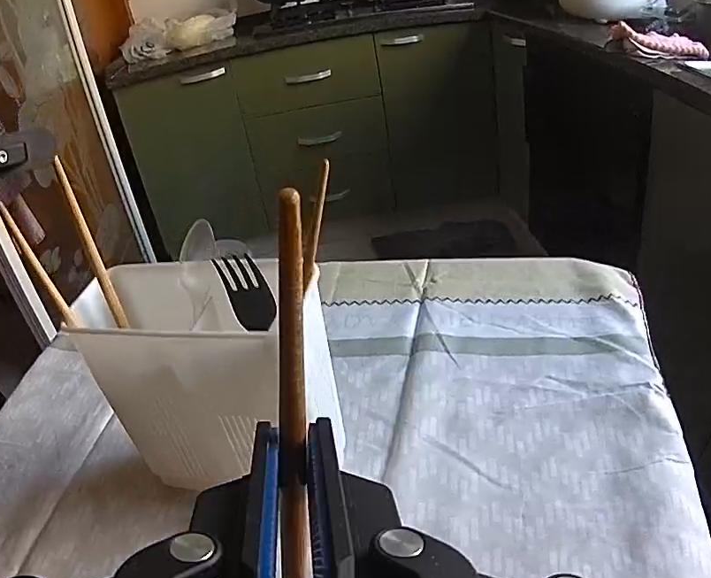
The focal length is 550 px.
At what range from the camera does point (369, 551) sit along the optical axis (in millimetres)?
79

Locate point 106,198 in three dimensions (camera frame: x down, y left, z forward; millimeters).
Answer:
(-280, 744, 1512)

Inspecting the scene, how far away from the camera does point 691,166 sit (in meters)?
0.838

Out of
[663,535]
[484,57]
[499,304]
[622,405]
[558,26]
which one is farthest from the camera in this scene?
[484,57]

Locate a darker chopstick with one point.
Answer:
(291, 399)

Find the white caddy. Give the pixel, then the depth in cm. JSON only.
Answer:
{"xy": [201, 381], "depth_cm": 27.5}

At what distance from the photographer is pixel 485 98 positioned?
1777mm

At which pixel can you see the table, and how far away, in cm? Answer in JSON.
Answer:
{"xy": [510, 417], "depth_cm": 38.2}

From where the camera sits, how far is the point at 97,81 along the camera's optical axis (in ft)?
4.950

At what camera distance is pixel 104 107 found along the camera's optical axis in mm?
1556

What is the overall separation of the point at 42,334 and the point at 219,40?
120.8 centimetres

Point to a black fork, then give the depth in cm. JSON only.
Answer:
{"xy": [240, 293], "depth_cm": 30.9}

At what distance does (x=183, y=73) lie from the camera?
1.593 metres

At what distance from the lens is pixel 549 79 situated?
1.327 m

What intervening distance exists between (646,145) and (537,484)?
901 millimetres

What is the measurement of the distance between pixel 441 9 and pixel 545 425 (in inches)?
63.50

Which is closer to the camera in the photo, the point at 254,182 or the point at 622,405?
the point at 622,405

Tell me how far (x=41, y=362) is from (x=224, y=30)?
5.306 feet

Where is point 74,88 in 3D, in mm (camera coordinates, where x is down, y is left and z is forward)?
(-601, 804, 1371)

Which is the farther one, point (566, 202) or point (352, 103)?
point (352, 103)

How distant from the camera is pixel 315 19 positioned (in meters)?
1.701
